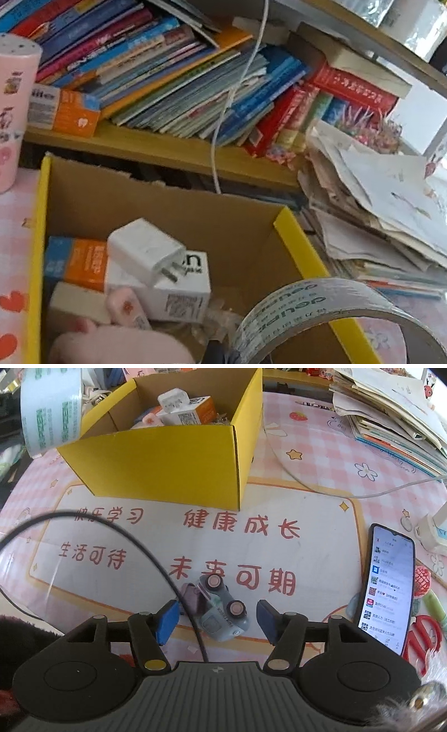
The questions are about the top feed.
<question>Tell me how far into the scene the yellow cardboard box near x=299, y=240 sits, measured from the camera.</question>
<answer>approximately 15.2 inches</answer>
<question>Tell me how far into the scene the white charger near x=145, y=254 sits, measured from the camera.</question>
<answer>approximately 12.7 inches</answer>
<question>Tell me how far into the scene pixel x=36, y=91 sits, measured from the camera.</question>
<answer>approximately 19.7 inches</answer>
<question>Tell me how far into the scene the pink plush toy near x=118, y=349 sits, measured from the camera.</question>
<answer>approximately 10.2 inches</answer>
